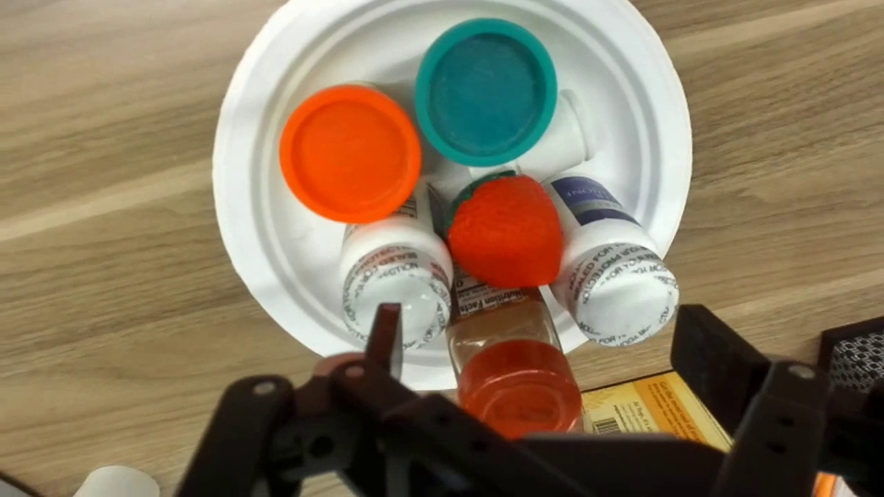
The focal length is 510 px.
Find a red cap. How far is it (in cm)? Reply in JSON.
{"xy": [516, 385], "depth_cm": 17.4}
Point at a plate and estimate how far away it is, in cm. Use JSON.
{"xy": [327, 43], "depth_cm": 20.9}
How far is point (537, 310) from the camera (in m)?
0.20
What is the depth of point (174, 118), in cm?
22.4
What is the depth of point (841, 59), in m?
0.24
